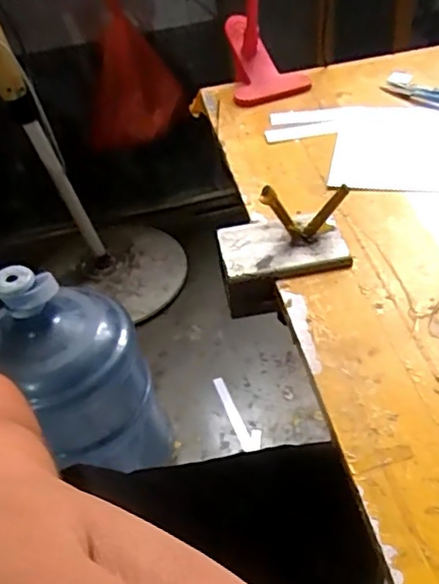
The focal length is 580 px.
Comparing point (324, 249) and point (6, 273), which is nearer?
point (324, 249)

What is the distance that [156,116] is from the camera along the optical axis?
1.436 meters

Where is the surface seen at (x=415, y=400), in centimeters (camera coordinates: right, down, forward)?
(10.2, 5.7, 28.6)

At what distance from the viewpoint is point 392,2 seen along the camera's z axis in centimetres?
136.7

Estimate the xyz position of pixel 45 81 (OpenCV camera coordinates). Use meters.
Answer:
(-0.388, -0.469, 1.446)

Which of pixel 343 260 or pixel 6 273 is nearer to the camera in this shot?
pixel 343 260

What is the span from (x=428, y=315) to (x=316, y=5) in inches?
50.38

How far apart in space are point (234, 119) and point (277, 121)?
0.038 metres

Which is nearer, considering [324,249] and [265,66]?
[324,249]

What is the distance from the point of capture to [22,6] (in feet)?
4.511

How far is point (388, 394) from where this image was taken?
0.290 metres

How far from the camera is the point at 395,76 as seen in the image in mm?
547

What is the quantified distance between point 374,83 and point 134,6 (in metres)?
1.018

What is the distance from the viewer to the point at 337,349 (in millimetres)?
319

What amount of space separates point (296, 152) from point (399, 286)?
0.584 ft

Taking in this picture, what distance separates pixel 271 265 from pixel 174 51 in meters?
1.320

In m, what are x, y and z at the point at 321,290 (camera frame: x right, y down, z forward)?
(0.065, 0.001, 0.358)

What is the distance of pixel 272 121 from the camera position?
519 millimetres

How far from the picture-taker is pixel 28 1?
4.471 feet

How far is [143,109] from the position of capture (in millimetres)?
1434

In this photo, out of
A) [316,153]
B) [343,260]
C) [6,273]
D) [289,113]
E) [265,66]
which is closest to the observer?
[343,260]

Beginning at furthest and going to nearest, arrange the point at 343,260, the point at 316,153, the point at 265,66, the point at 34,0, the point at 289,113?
the point at 34,0
the point at 265,66
the point at 289,113
the point at 316,153
the point at 343,260

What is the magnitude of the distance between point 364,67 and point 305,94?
0.074 m
